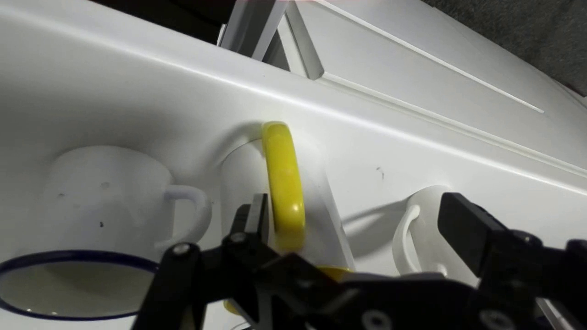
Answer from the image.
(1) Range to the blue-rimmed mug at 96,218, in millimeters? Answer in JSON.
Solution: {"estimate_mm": 162}
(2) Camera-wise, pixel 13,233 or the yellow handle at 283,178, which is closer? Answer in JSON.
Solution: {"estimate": "yellow handle at 283,178"}
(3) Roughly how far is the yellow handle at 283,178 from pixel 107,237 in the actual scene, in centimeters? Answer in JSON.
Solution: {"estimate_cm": 9.3}
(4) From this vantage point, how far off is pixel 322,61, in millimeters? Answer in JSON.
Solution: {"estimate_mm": 273}
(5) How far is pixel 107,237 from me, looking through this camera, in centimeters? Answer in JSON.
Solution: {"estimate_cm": 15.8}
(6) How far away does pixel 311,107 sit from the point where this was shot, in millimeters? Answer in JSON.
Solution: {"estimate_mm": 207}
